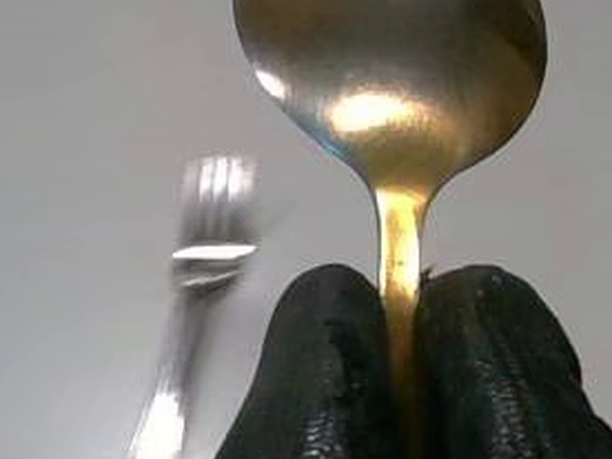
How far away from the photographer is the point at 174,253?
0.339 m

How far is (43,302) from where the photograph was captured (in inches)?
12.69

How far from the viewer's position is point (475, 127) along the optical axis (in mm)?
119

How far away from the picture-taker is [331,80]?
12.0 cm

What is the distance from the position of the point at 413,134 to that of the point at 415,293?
0.074 feet

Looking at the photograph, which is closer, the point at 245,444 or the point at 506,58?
the point at 245,444

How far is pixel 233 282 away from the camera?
0.322 meters

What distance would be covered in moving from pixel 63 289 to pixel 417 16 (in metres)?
0.237

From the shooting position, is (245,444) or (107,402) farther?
(107,402)

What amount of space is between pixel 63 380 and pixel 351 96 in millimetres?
200

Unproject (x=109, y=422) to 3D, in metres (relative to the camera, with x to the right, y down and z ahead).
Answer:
(-0.059, 0.058, 0.273)

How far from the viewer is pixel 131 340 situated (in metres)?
0.302

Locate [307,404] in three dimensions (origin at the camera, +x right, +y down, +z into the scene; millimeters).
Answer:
(0, 14, 71)

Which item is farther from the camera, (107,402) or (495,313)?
(107,402)

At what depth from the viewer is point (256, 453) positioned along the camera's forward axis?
6.9cm

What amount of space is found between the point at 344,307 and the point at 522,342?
0.060 ft

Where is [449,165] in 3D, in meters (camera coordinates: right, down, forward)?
(0.019, -0.008, 0.119)

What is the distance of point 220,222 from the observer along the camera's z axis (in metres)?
0.352

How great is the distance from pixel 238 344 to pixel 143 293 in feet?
0.150

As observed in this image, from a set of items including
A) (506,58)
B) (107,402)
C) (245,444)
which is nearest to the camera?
(245,444)

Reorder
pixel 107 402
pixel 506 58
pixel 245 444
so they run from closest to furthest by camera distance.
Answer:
pixel 245 444, pixel 506 58, pixel 107 402

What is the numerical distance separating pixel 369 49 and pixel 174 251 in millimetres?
231

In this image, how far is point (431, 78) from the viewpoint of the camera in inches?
4.67
